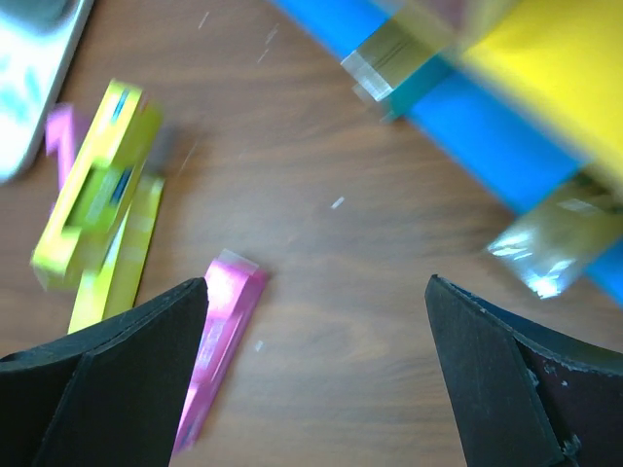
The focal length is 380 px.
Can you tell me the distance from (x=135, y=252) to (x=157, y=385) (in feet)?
0.946

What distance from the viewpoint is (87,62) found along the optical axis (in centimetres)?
42.9

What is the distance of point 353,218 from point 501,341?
0.237 metres

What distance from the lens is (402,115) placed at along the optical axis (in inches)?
12.58

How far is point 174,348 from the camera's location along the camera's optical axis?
0.117 m

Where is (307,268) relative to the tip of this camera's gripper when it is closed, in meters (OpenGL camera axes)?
(-0.009, -0.006, -0.177)

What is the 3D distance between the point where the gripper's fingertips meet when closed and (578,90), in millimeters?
133

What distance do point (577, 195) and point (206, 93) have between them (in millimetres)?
329

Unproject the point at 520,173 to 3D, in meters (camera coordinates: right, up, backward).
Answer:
(0.147, 0.048, -0.279)

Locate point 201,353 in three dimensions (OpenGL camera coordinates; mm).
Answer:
(-98, -94, -315)

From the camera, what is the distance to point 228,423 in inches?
12.95

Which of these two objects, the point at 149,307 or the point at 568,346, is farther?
the point at 149,307

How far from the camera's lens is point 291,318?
0.325 m

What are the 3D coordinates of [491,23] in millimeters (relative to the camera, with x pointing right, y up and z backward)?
(74, 93, -162)

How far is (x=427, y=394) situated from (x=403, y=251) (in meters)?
0.110

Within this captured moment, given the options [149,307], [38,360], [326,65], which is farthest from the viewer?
[326,65]

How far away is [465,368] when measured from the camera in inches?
4.35

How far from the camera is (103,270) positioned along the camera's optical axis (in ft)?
1.122

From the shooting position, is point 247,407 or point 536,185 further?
point 247,407

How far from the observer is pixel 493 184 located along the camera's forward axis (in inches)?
11.23

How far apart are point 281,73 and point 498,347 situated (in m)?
0.332

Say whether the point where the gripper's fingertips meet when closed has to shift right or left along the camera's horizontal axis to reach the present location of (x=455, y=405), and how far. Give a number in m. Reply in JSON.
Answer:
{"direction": "right", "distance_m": 0.044}

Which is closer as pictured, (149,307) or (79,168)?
(149,307)

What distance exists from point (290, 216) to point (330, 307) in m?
0.086

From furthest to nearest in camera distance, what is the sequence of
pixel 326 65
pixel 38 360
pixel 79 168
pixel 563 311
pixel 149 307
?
1. pixel 326 65
2. pixel 79 168
3. pixel 563 311
4. pixel 149 307
5. pixel 38 360

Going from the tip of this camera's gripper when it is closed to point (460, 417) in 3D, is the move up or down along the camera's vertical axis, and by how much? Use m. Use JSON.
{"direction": "down", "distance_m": 0.036}

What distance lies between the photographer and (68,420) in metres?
0.069
